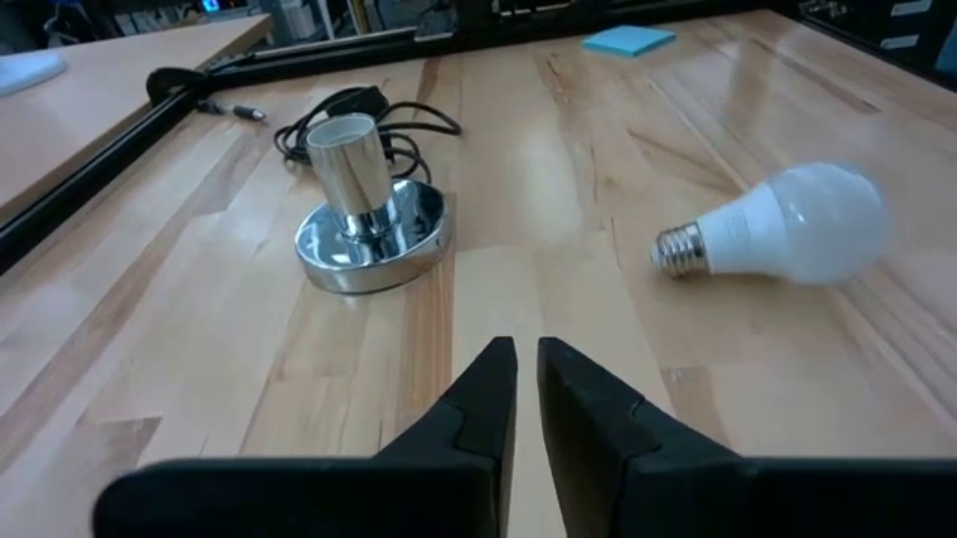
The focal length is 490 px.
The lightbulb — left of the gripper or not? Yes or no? no
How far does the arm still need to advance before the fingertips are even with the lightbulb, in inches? 4.1
